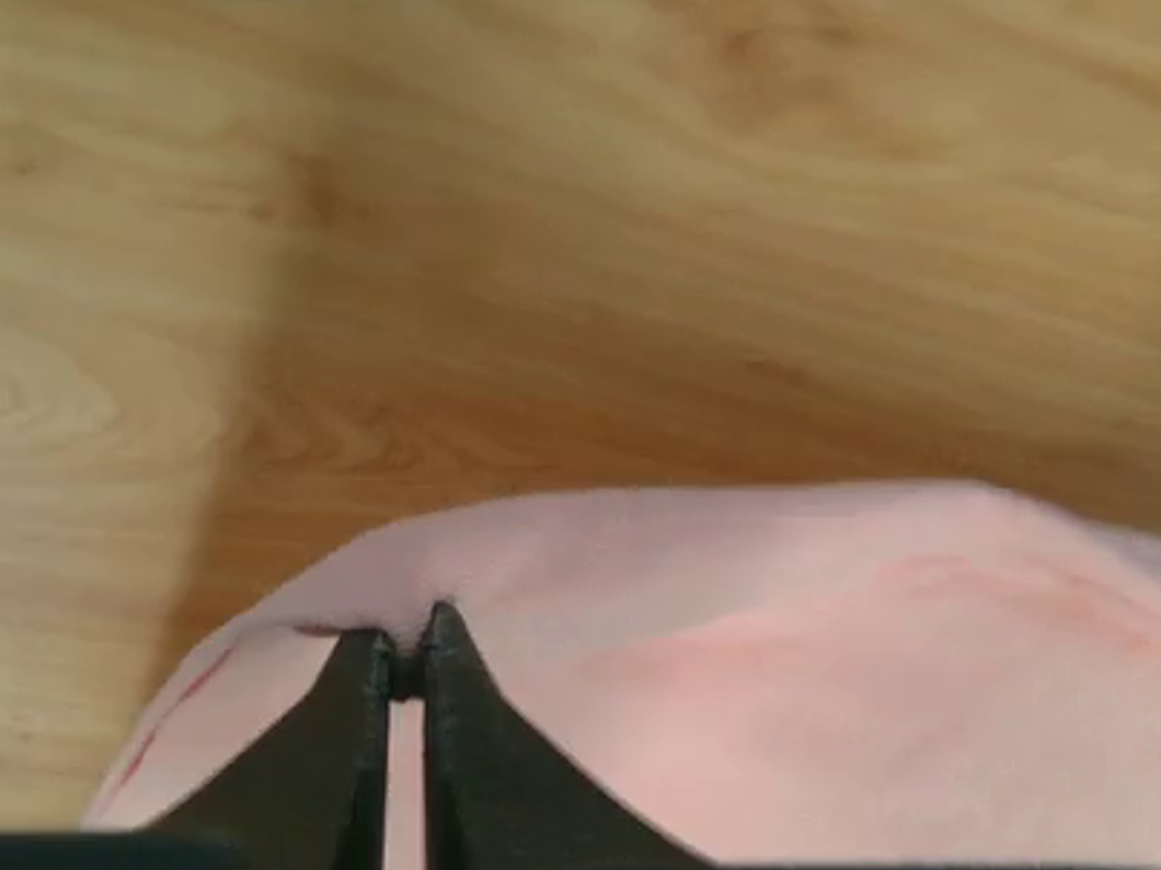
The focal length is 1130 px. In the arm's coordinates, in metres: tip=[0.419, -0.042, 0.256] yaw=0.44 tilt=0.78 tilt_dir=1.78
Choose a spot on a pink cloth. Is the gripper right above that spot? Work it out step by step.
Pink cloth: at (852, 676)
Spot straight below the gripper: (256, 473)
Error right in the image: about 0.213 m
Error up in the image: about -0.076 m
Image right, in the arm's axes = (cos(yaw), sin(yaw)) = (cos(0.44), sin(0.44)) = (0.905, 0.426)
Image up, in the arm's axes = (-sin(yaw), cos(yaw)) = (-0.426, 0.905)
Move = error right * image right + error up * image up = 0.213 * (0.905, 0.426) + (-0.076) * (-0.426, 0.905) = (0.225, 0.022) m
Target = tip + move = (0.419, -0.042) + (0.225, 0.022) = (0.644, -0.020) m
Distance to move = sqrt(0.225^2 + 0.022^2) = 0.226 m
Lined up (within 0.02 m)? 0.226 >= 0.02, so no
